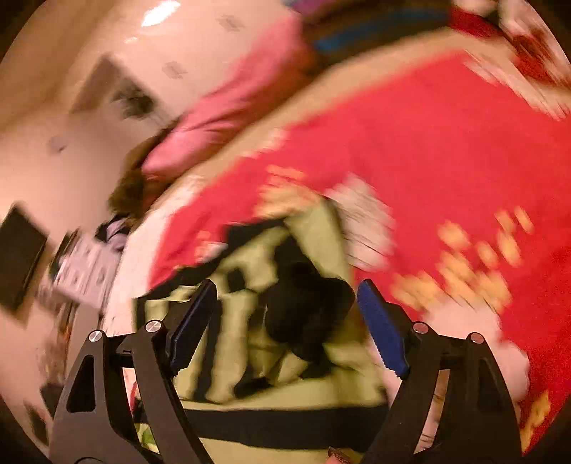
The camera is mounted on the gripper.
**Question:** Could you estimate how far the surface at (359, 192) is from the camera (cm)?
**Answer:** About 22.7 centimeters

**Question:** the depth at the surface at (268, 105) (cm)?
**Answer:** About 62.7 centimeters

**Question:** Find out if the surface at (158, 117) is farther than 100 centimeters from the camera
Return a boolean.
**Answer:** True

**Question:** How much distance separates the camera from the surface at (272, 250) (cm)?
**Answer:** About 25.2 centimeters

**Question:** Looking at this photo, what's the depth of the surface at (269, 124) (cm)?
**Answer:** About 56.3 centimeters

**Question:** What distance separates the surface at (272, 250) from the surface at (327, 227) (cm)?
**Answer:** About 7.3 centimeters

